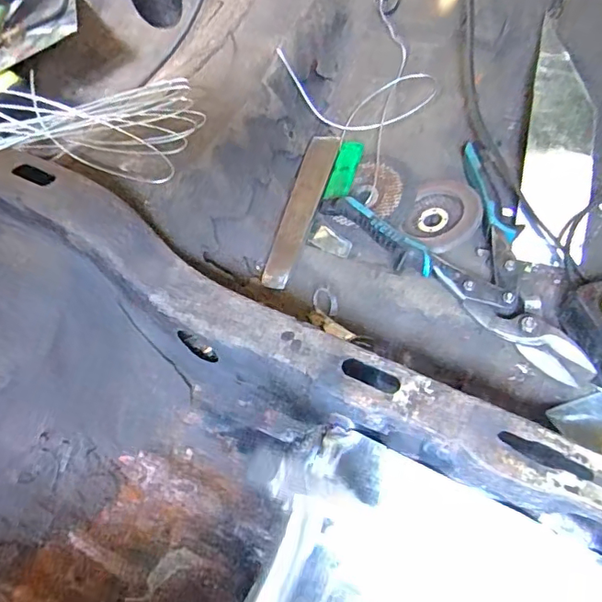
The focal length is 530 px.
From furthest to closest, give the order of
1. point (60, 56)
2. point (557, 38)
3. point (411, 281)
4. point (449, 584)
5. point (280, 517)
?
1. point (60, 56)
2. point (557, 38)
3. point (411, 281)
4. point (280, 517)
5. point (449, 584)

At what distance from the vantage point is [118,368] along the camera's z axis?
1.320ft

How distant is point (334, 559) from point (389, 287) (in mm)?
216

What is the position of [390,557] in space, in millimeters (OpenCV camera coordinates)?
(64, 183, 378)

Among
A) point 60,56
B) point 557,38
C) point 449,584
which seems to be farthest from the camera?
point 60,56

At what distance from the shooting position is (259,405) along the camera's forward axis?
1.402ft

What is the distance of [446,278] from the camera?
0.430 meters

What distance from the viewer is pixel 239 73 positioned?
0.522 meters

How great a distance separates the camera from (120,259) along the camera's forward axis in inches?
14.82

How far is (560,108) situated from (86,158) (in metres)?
0.421

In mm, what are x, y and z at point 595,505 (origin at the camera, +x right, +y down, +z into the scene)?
(165, 115, 298)

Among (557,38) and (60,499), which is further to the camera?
(557,38)

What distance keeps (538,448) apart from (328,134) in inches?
14.36

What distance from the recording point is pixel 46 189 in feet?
1.250

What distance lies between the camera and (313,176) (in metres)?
0.515

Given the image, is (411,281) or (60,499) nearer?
(60,499)

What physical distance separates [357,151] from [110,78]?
35.7cm

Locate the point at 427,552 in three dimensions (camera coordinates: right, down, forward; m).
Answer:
(0.090, 0.178, 0.375)

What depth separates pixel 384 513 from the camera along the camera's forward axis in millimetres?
388

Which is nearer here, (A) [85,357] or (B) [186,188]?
(A) [85,357]

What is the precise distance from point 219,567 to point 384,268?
0.911 ft

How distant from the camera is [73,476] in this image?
0.398m

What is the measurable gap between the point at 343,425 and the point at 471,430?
11.3 cm
